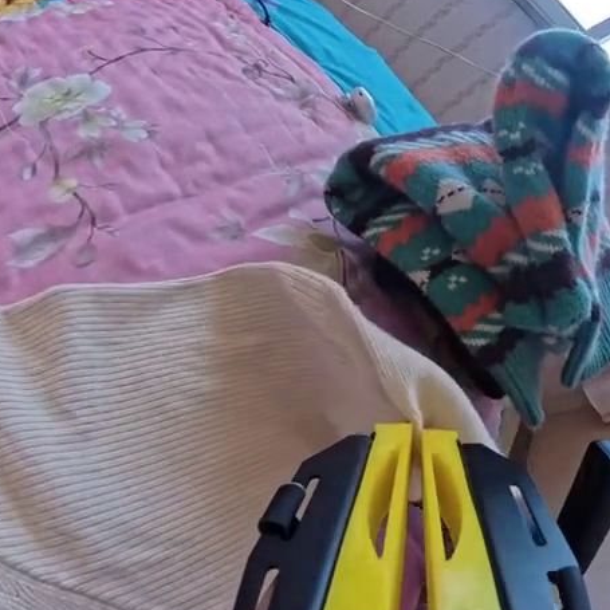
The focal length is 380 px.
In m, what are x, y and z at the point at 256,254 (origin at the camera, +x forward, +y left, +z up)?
(0.349, 0.044, 0.046)

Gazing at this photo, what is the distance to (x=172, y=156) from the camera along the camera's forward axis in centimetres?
36.7

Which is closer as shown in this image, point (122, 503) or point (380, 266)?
point (122, 503)

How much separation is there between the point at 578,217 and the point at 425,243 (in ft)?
0.44

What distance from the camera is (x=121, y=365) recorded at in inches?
9.68

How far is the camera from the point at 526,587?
0.05 metres

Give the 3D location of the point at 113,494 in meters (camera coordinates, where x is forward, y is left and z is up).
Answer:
(0.202, 0.124, -0.101)

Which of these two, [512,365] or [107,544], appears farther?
[512,365]

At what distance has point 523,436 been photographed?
1469mm

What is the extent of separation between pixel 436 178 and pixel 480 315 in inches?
4.97

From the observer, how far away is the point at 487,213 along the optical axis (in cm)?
29.0

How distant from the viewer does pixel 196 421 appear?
0.26 m

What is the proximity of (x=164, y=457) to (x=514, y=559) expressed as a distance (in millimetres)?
224

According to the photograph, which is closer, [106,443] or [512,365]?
[106,443]

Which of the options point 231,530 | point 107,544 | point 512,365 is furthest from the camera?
point 512,365

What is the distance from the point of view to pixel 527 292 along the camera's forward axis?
268 millimetres

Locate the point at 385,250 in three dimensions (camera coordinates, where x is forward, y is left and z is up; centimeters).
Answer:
(35.7, -7.3, 5.3)

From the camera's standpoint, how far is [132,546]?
188mm

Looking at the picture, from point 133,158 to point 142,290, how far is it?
151 mm

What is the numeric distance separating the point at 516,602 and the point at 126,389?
249mm

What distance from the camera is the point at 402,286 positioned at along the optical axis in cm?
40.7

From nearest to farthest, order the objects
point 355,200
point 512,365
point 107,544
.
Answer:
point 107,544
point 512,365
point 355,200

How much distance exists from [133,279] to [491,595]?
11.69 inches
